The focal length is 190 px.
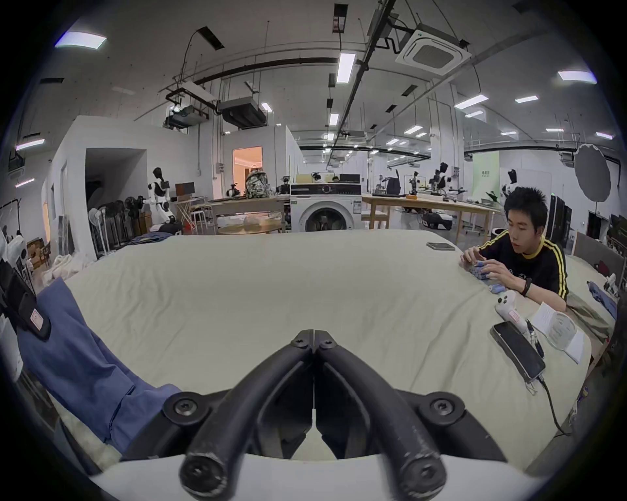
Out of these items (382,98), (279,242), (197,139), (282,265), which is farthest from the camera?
(382,98)

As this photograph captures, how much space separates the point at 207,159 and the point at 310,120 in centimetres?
525.0

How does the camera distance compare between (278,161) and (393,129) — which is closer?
(278,161)

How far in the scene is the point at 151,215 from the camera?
3.62m

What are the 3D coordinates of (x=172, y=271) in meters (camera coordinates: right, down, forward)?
(-0.514, 0.077, 0.546)

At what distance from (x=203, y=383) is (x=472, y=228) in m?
5.24

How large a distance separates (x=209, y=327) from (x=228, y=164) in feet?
23.00

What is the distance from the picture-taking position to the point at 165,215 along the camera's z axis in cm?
299.6

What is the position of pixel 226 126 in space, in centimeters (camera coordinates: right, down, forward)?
(-322.3, -461.6, 538.3)

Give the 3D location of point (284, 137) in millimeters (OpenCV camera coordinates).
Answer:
(-1009, -3932, 5621)

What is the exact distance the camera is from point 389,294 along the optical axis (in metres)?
0.43

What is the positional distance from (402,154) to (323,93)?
4384 mm

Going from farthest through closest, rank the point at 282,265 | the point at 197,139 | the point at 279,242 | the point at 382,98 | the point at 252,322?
the point at 382,98 → the point at 197,139 → the point at 279,242 → the point at 282,265 → the point at 252,322

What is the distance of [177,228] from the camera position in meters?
3.19

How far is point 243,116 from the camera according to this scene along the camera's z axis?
435.3cm

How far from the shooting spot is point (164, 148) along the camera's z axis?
366.6cm

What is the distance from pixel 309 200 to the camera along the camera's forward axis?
1.47m

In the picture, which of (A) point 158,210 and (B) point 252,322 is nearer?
(B) point 252,322

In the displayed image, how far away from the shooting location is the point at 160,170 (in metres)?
2.73

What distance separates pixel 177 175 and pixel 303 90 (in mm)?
5973

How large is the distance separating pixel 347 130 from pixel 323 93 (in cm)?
229.3

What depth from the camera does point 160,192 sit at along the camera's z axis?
281.6cm

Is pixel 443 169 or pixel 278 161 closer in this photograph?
pixel 443 169
